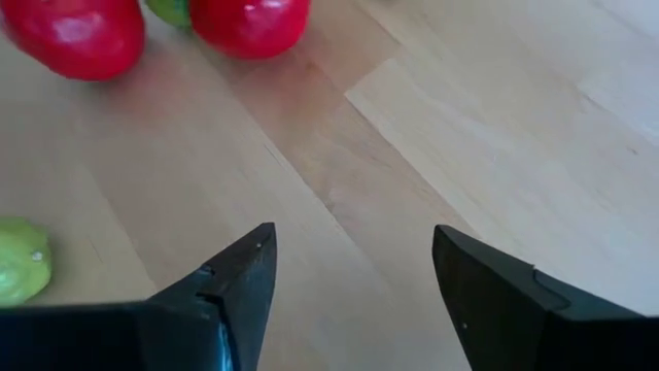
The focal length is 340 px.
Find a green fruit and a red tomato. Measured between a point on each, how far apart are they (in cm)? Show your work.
Green fruit: at (24, 237), depth ≈ 15.9 cm
Red tomato: at (252, 29), depth ≈ 16.4 cm
Gap across the image ≈ 14.8 cm
Depth gap = 16.4 - 15.9 = 0.5 cm
Straight-line distance = √(gap across the image² + depth gap²) = √(14.8² + 0.5²) = 14.8 cm
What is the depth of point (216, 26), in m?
0.17
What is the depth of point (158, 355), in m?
0.04
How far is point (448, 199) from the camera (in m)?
0.17
